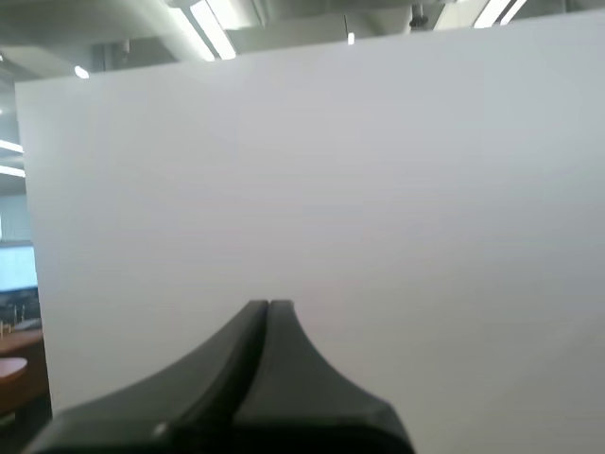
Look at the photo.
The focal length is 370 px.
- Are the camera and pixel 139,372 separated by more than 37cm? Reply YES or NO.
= YES
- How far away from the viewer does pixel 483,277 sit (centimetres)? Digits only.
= 54.7
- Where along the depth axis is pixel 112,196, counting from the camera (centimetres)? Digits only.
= 61.3
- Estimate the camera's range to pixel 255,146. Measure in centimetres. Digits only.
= 59.0
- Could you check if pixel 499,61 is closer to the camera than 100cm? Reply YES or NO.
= YES
